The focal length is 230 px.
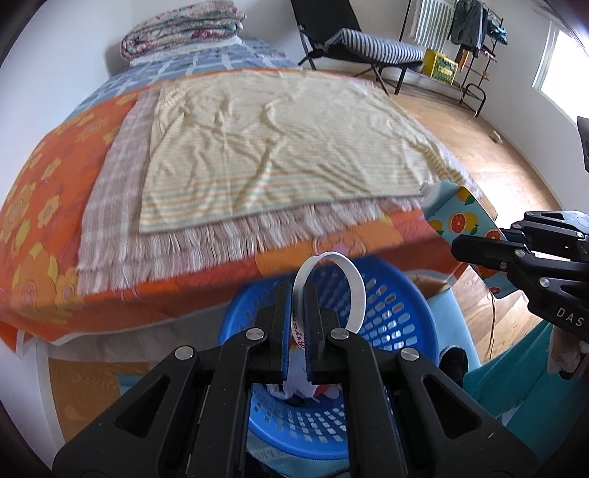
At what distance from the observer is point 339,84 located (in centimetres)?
49.3

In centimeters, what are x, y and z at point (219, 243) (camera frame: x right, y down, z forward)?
(-7.1, 1.1, 20.3)

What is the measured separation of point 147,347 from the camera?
36.9cm

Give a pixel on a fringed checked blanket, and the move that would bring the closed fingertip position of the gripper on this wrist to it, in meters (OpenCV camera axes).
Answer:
(110, 206), offset (-0.220, -0.066, 0.073)

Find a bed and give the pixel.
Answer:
[44,235]

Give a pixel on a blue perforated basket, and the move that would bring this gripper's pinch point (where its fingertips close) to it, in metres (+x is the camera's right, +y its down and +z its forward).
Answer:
[401,313], offset (0.145, 0.075, 0.140)

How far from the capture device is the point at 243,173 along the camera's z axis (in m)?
0.248

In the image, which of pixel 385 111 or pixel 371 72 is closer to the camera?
pixel 385 111

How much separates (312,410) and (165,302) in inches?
12.58

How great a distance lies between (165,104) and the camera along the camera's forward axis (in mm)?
342

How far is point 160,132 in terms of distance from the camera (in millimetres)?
286

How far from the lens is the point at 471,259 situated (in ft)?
0.363

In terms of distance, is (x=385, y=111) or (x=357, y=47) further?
(x=357, y=47)

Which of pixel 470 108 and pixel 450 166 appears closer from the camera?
pixel 450 166

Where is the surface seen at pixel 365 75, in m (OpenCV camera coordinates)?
(0.636, -1.418, 1.628)

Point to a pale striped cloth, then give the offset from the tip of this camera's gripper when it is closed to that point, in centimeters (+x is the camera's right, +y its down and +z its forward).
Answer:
(280, 154), offset (-1.9, -13.1, 14.2)

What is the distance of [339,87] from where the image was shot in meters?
0.474

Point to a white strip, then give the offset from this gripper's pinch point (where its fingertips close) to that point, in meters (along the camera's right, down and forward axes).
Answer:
[353,279], offset (0.042, -0.001, 0.025)

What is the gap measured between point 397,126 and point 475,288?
577 millimetres

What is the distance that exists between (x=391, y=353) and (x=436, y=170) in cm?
36.1

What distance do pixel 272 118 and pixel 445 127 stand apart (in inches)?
63.30

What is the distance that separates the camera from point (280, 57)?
74.3 cm

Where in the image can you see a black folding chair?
(328,21)
